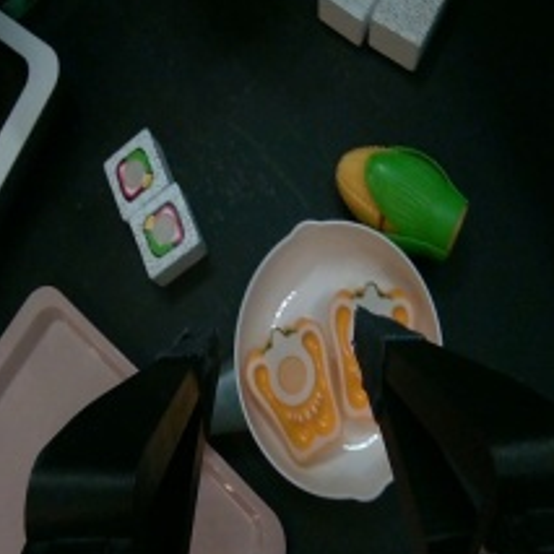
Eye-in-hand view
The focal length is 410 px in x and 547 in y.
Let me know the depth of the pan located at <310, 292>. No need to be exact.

25 cm

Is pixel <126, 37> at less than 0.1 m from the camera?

no

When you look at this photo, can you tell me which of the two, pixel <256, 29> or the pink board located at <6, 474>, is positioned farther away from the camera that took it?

pixel <256, 29>

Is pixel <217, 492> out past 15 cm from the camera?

yes

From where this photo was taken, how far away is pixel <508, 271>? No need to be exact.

26 cm

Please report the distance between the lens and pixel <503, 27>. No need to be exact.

30 cm

